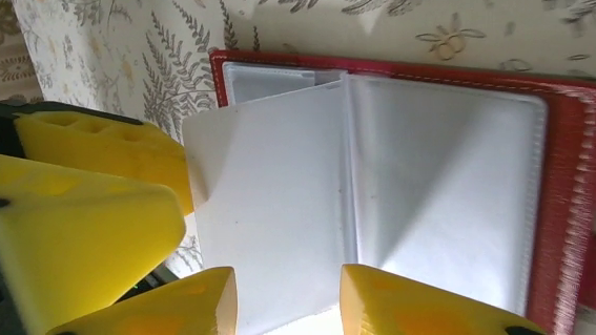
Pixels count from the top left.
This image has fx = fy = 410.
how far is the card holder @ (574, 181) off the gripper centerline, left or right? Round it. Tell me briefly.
Maybe 7 cm right.

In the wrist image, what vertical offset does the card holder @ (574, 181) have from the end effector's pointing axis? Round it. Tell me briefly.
A correction of 2 cm up.

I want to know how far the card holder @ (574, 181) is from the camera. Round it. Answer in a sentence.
That's 10 cm.

